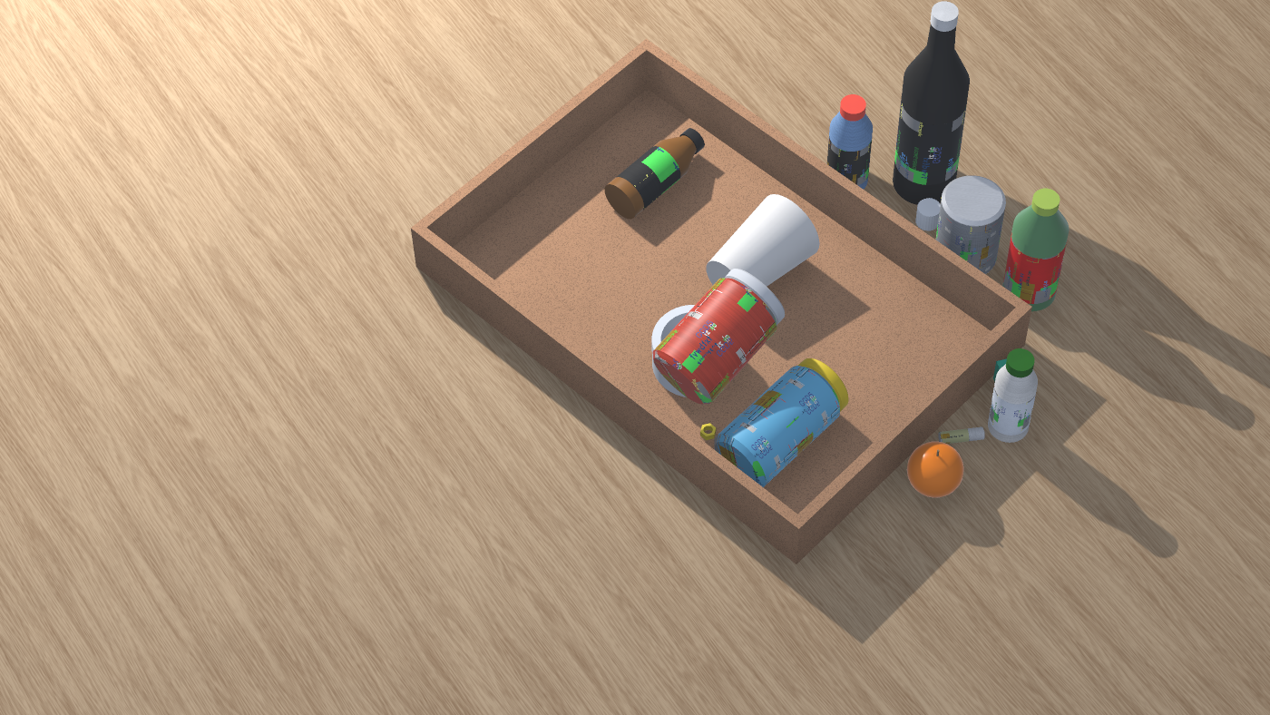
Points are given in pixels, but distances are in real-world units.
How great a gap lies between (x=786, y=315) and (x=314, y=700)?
71.5 cm

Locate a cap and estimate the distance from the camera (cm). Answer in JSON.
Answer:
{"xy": [928, 214], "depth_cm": 302.5}

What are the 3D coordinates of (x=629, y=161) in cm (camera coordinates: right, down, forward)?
(-0.7, -24.0, 311.1)

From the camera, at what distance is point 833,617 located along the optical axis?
2.747m

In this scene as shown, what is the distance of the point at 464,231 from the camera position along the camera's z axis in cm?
303.8

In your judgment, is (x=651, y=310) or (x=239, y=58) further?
(x=239, y=58)

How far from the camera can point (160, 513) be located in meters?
2.836

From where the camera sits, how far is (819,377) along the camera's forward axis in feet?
9.288

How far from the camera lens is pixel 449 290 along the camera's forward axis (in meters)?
3.000

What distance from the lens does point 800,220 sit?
9.686 ft

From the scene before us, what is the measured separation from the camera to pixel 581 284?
118.29 inches

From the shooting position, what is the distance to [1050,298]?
9.739 ft

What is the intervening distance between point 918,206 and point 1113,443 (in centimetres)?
37.9

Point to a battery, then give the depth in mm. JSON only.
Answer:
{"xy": [962, 435], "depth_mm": 2863}

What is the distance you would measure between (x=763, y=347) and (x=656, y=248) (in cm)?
19.0

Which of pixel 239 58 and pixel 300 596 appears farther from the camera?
pixel 239 58

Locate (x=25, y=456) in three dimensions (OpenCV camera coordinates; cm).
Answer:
(-68.8, 11.2, 288.1)

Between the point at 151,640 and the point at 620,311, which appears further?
the point at 620,311

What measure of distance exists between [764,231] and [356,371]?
49.7cm
